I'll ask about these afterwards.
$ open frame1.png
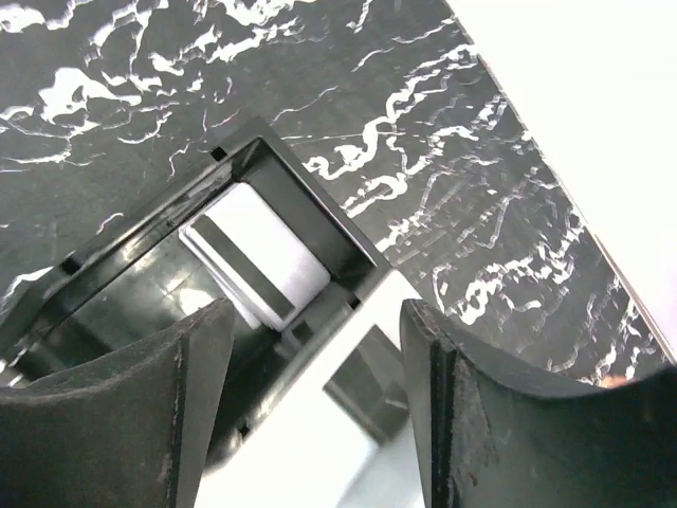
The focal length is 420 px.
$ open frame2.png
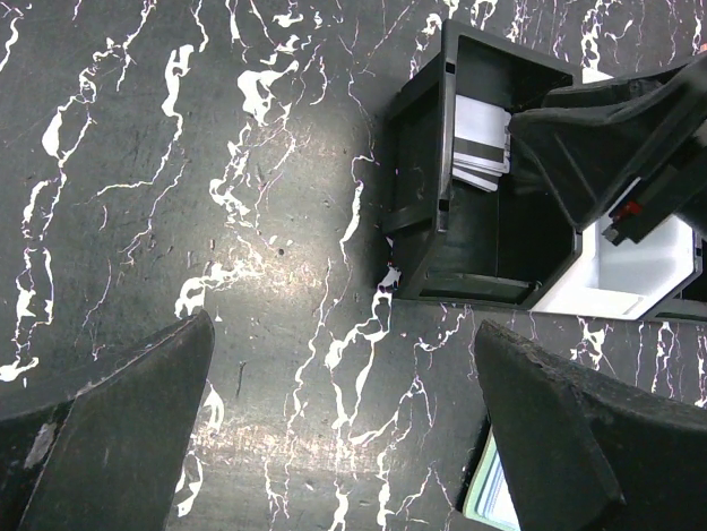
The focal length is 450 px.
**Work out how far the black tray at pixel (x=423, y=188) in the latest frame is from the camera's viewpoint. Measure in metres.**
0.296m

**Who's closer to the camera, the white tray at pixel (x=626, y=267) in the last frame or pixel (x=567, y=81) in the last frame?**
pixel (x=567, y=81) in the last frame

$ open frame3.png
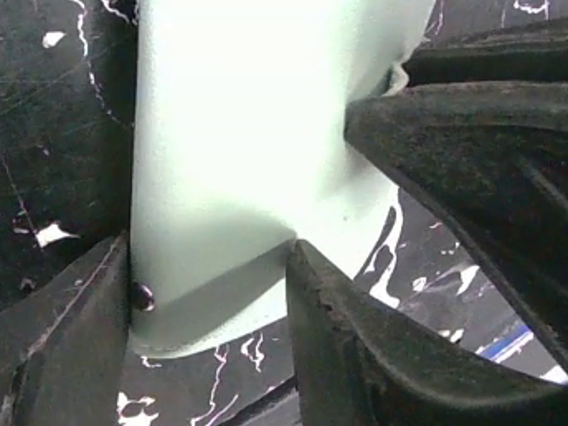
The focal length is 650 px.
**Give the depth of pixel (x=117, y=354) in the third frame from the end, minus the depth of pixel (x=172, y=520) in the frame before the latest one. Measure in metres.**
-0.177m

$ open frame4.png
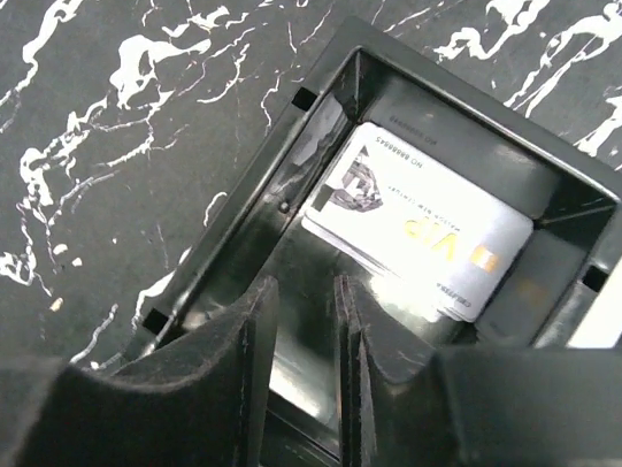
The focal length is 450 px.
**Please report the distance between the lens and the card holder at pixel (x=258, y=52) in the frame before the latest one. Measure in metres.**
0.123m

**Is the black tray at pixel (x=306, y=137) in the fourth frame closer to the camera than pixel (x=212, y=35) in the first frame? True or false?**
true

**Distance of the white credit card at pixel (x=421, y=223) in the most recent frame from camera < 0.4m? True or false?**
true

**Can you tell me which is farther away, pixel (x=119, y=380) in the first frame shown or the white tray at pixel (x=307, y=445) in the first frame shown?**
the white tray at pixel (x=307, y=445) in the first frame shown

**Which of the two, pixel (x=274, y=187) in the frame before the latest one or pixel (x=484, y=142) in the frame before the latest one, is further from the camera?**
pixel (x=274, y=187) in the frame before the latest one

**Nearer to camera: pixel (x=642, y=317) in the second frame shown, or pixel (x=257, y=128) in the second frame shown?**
pixel (x=257, y=128) in the second frame shown

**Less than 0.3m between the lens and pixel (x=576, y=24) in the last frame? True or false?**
true

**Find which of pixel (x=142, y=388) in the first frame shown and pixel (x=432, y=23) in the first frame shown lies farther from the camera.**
pixel (x=432, y=23) in the first frame shown

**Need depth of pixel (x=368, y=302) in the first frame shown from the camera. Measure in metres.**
0.243m

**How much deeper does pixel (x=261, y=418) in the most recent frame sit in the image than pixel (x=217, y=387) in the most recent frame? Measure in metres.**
0.045m

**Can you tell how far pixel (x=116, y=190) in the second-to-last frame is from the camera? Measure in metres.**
0.139m

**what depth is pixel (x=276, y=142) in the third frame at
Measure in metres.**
0.136m

